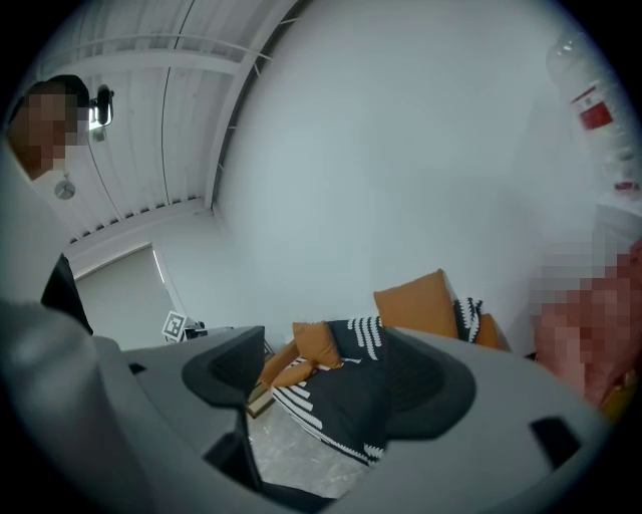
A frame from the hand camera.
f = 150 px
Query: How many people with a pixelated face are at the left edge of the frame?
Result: There is one.
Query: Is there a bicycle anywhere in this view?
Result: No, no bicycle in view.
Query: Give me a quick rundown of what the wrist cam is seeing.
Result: It's a fisheye view of a room with plain pale walls and a ribbed white ceiling, with grey and black gripper parts across the bottom. Beyond the gripper there's a seat with a black-and-white patterned cover and orange-brown cushions. A person with a pixelated face is at the left edge, and there's clear plastic with red labels at the upper right.
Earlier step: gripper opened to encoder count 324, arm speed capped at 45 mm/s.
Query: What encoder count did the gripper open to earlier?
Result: The gripper opened to encoder count 324.
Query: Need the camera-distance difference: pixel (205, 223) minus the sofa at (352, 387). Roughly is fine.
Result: 111cm
